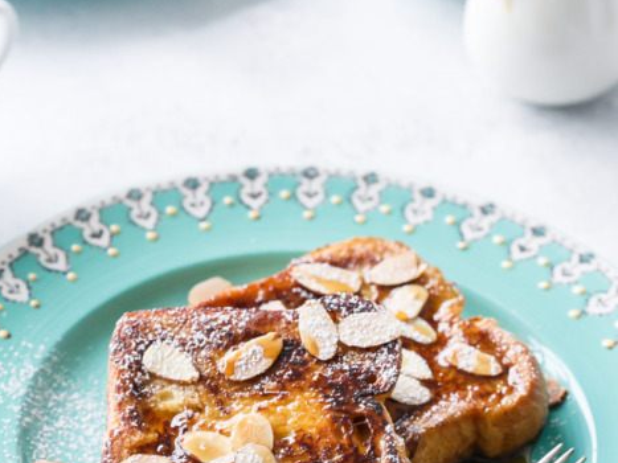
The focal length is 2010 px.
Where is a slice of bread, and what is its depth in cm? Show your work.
Location: (437, 355)
Edges: (310, 254), (529, 439)
Apparent span = √((529 - 310)² + (439 - 254)²) = 287 px
Actual span ≈ 9.7 cm
Distance from the camera = focal length · actual span / apparent span = 2010 · 9.7 / 287 = 67.9 cm
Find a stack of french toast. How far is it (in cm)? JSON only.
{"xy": [299, 425], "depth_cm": 64.7}
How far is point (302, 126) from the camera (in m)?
0.832
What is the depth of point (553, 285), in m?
0.720
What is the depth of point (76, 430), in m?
0.683
